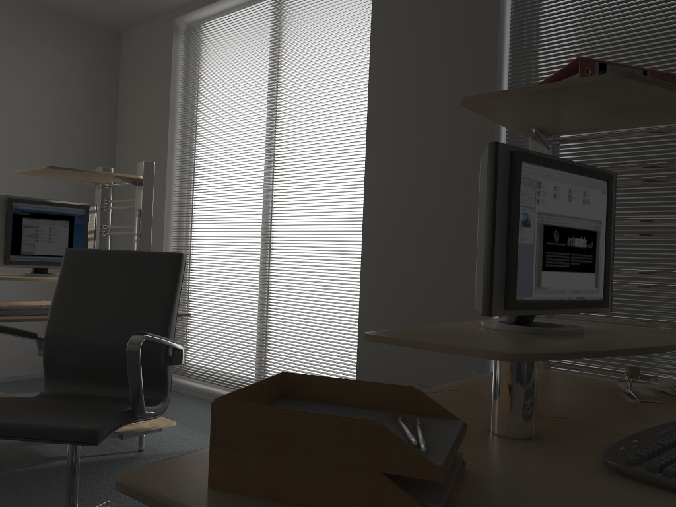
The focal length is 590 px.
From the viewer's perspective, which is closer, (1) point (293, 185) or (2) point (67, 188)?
(1) point (293, 185)

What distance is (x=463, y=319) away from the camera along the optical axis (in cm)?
295

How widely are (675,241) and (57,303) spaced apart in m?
2.48

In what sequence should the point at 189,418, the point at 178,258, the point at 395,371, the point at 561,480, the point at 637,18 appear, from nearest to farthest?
the point at 561,480
the point at 178,258
the point at 637,18
the point at 395,371
the point at 189,418

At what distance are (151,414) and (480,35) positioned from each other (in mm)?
2338

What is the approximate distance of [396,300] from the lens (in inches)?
127

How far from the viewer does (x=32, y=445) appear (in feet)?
10.1

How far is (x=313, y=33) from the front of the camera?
380 centimetres

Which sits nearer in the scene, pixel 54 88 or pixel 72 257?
pixel 72 257

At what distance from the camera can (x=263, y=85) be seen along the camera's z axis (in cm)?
410

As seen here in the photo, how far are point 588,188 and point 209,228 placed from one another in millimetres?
3539

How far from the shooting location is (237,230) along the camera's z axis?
4.38 meters

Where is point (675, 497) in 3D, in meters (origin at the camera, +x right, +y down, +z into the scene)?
(0.46, 0.34, 0.81)

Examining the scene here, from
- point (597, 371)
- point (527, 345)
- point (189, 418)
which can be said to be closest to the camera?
point (527, 345)

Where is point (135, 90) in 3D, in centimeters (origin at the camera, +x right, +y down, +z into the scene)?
(-174, -140, 503)

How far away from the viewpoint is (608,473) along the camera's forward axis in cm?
89

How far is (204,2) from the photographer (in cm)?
444

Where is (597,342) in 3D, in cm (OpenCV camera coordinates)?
(55, 19, 124)

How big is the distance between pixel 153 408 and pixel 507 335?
1317 mm

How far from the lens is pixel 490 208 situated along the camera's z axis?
1.25 metres

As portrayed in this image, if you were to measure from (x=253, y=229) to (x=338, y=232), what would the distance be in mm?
812

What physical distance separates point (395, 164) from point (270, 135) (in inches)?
45.3

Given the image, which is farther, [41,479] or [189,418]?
[189,418]
